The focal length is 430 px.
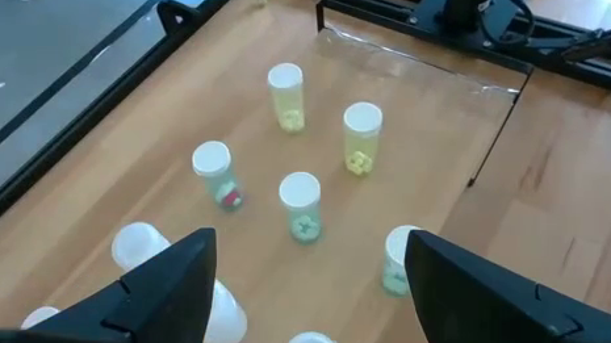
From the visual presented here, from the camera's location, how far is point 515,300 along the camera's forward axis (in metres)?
0.07

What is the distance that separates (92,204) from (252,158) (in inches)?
10.92

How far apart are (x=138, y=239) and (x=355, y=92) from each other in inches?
9.17

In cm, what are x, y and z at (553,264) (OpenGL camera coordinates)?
(25.0, -9.5, -44.6)

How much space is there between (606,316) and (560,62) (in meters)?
0.60

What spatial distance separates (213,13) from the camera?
2.318 feet

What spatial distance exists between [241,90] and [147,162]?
167 millimetres

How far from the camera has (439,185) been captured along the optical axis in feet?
1.11

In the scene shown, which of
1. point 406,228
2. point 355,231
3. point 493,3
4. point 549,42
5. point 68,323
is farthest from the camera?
point 493,3

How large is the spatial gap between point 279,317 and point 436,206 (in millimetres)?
143

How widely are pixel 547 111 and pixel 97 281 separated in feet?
1.90

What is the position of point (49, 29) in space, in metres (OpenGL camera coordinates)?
(-1.342, 0.744, -2.128)

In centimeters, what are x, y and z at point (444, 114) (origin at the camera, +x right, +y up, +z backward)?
(11.8, 4.8, -37.4)

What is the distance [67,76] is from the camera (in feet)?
6.26

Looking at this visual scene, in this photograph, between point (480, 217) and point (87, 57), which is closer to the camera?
point (480, 217)

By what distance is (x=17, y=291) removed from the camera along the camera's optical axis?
45.8cm

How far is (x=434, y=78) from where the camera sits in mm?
399

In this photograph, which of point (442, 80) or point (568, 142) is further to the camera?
point (568, 142)

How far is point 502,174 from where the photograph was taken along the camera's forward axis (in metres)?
0.51

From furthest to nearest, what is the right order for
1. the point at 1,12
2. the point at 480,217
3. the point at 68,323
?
the point at 1,12, the point at 480,217, the point at 68,323

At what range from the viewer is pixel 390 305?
0.29 m

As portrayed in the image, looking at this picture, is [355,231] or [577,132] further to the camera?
[577,132]

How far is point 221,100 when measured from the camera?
0.60 metres
